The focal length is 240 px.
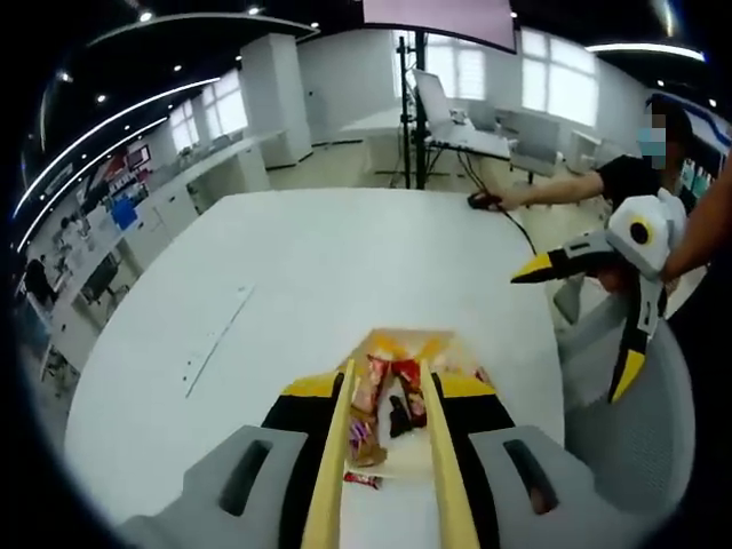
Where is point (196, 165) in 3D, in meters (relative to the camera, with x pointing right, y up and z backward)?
(-2.686, 1.522, -2.431)

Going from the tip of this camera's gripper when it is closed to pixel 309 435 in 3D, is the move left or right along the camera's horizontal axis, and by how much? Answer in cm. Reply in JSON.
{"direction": "left", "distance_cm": 2.1}

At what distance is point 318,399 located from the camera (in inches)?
3.13

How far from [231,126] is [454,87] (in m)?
4.36

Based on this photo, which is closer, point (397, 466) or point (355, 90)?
point (397, 466)

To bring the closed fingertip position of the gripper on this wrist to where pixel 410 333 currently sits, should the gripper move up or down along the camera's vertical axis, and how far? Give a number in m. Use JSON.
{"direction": "down", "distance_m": 0.034}

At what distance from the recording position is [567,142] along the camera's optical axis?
3062mm

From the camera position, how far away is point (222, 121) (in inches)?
137.89

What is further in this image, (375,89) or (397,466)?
(375,89)

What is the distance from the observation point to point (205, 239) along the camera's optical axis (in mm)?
650

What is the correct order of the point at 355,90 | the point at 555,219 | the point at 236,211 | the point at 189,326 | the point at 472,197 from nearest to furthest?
the point at 189,326
the point at 472,197
the point at 236,211
the point at 555,219
the point at 355,90

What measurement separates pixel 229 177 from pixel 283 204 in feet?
8.00

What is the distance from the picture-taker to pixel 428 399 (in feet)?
0.28

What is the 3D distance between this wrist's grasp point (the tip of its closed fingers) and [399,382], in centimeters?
18.4

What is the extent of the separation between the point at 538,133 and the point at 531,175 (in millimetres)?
554

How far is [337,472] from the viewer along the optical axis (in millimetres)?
48

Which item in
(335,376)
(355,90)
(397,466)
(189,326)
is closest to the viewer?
(335,376)

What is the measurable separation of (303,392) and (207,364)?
1.264 feet

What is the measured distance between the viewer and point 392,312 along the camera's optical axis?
1.271 ft

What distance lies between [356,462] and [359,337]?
0.19 meters

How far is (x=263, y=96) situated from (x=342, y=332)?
4.38m

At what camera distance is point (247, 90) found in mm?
2805

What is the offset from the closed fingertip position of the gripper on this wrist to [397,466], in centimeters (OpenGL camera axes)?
(1.8, -17.0, -8.4)

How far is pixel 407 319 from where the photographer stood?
1.230 feet

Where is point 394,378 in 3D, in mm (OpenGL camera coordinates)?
(13, -136, -289)

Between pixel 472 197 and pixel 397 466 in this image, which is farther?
pixel 472 197

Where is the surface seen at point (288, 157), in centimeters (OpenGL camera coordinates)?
(-162.2, 195.5, -358.4)
